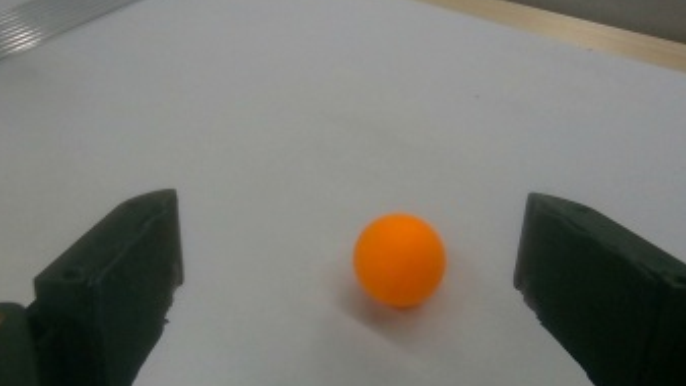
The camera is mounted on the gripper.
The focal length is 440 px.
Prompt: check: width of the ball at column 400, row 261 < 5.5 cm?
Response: Yes.

